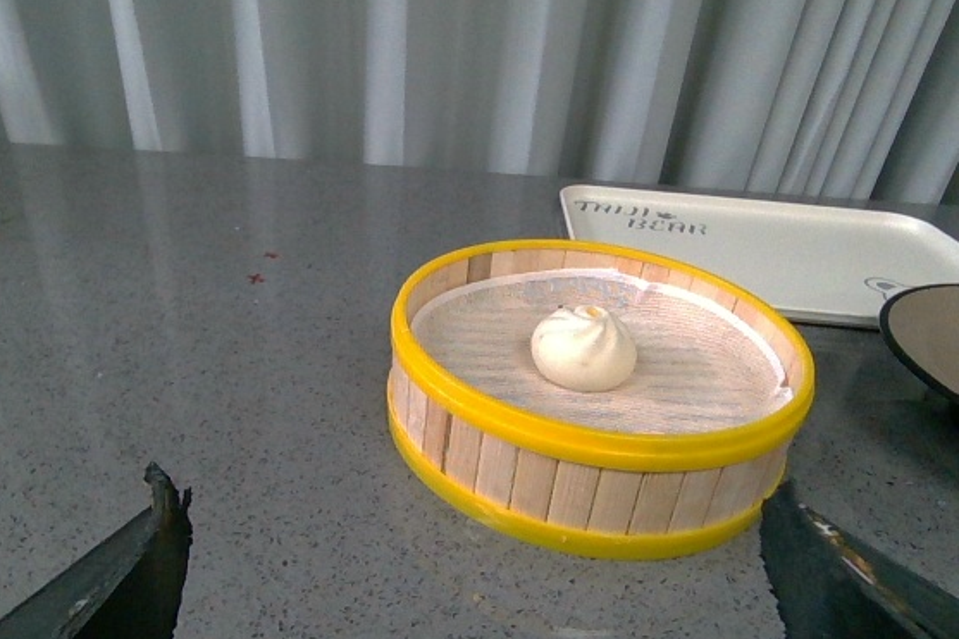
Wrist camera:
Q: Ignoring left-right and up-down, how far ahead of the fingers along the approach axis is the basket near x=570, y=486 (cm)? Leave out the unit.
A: 15.4
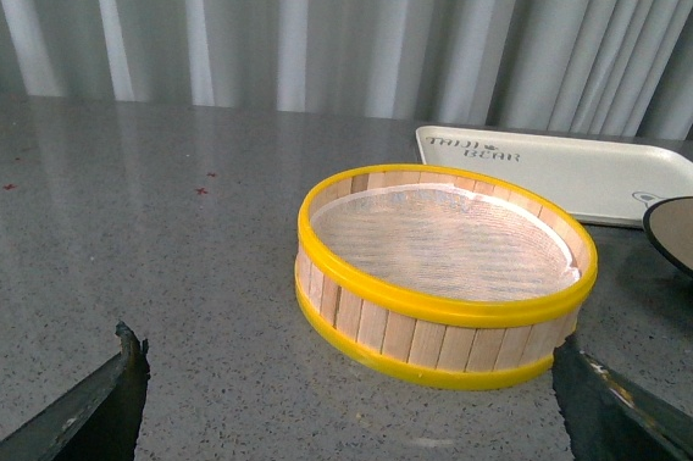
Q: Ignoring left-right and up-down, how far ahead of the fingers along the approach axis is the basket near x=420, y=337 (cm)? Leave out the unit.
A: 15.5
